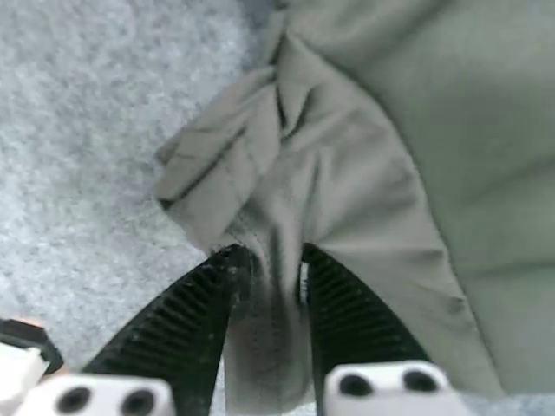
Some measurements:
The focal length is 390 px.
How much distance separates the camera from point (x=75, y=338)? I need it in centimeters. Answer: I'd say 14.7 cm.
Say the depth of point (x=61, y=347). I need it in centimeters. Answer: 15.1 cm.
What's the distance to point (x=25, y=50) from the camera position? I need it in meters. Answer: About 0.095 m from the camera.
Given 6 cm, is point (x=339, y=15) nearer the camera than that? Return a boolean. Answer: false
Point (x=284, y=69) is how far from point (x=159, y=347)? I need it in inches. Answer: The distance is about 2.7 in.
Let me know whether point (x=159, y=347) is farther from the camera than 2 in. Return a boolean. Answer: true
